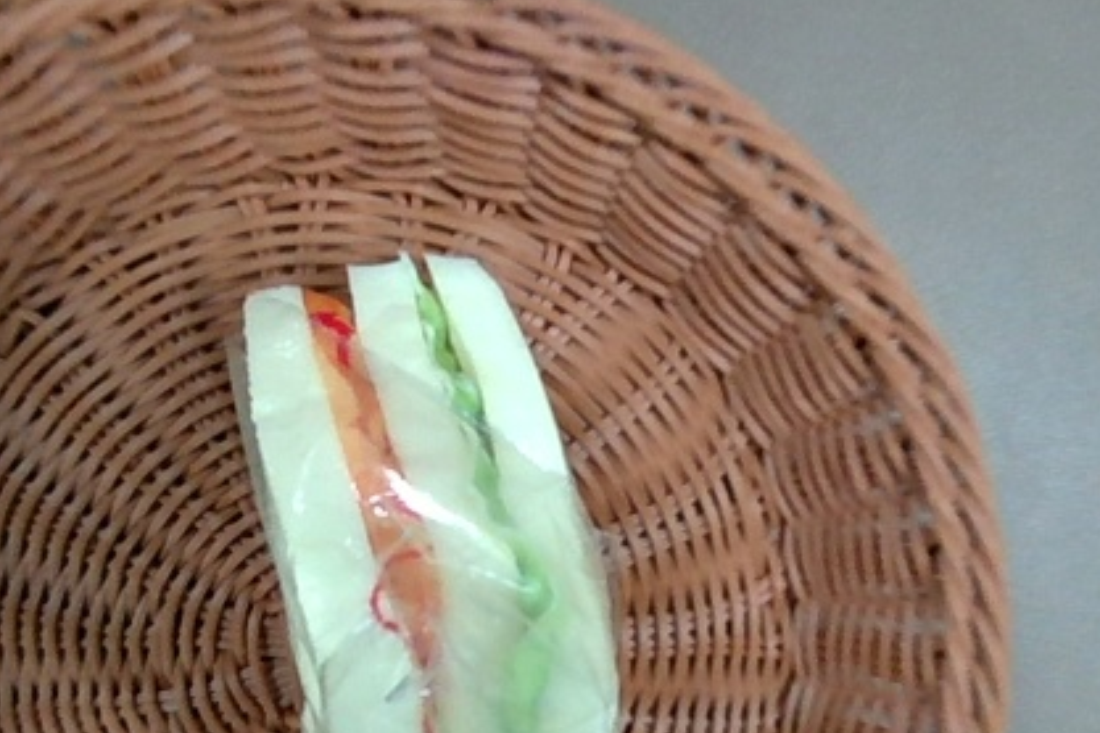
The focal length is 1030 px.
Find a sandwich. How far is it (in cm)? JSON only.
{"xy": [423, 512], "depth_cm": 13.2}
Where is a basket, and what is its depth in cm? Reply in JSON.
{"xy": [30, 188], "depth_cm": 21.5}
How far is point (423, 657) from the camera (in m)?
0.125
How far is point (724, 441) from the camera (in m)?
0.248
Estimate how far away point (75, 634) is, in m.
0.242
